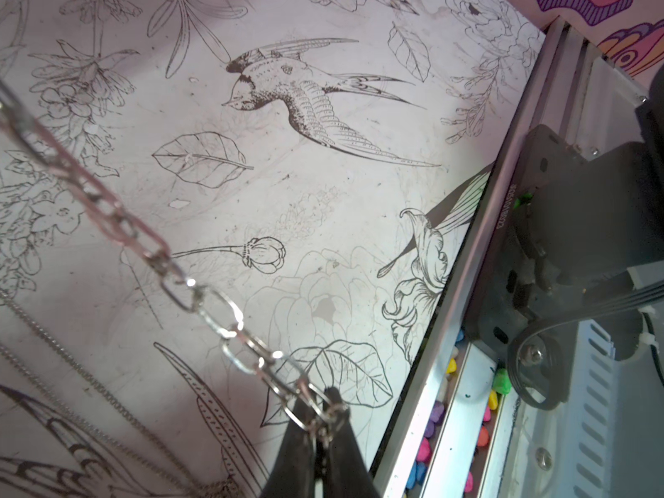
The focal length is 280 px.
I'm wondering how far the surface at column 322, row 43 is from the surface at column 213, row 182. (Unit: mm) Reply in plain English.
Measured point to point, the surface at column 213, row 182 and the surface at column 322, row 43 are 137 mm apart.
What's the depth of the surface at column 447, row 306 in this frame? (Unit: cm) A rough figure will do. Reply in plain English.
From the lens, the surface at column 447, row 306 is about 17 cm away.
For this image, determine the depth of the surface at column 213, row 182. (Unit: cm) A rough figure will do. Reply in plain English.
The range from the camera to the surface at column 213, row 182 is 15 cm.
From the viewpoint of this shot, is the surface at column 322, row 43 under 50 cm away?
Yes
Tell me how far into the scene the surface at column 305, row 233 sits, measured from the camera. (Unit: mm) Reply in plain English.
The surface at column 305, row 233 has a depth from the camera of 158 mm.
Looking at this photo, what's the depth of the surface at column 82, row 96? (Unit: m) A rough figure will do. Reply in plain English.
Measured from the camera, the surface at column 82, row 96 is 0.14 m away.
